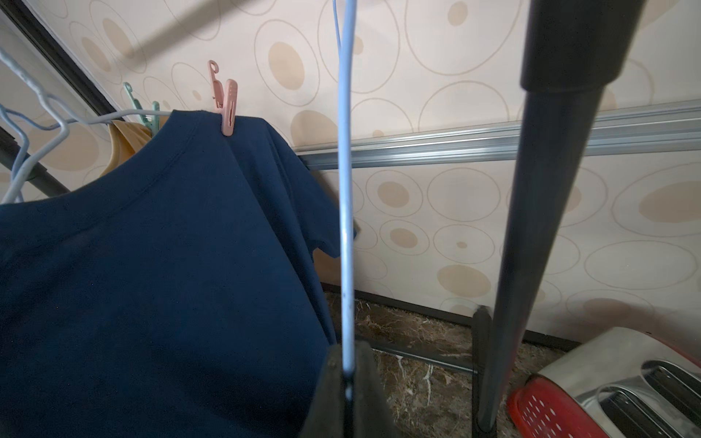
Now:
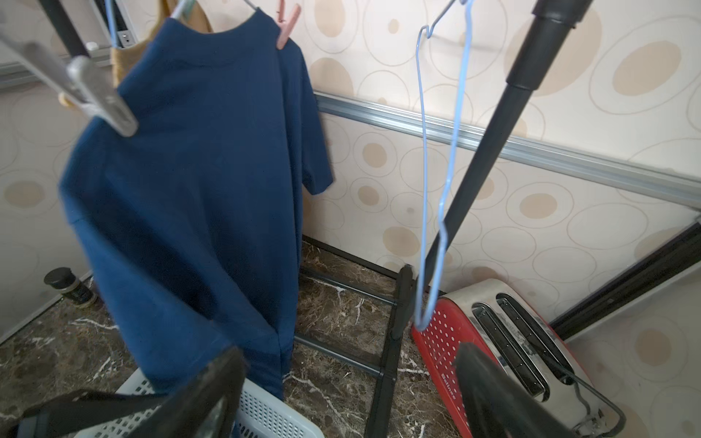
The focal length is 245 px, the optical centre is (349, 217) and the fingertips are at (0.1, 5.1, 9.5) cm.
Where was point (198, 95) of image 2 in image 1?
[93, 261]
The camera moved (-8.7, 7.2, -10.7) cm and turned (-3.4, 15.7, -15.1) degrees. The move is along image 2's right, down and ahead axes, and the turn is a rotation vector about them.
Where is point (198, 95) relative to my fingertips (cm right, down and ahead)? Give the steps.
Match in image 1: (93, 261)
Lens distortion: small
Corrected for the turn = (93, 261) rotated by (3.4, -15.7, 15.1) degrees = (-113, 152)
Shift in x = -113 - 198 = -311 px
Pixels from centre = -113 - 349 = -462 px
Depth = (focal length * move right - pixels from centre * move ahead) / shift = (245 * (-8.7) - (-462) * (-10.7)) / (-311) = (-2131.5 - 4943.4) / (-311) = -7074.9 / (-311) = 22.7 cm
Right of the camera ~ -14.0 cm
Down from the camera ~ -10.6 cm
Offset = (right, down, depth) - fingertips = (-14.0, -10.6, 22.7) - (0.1, 5.1, 9.5) = (-14.1, -15.7, 13.2) cm
Between the fingers? no
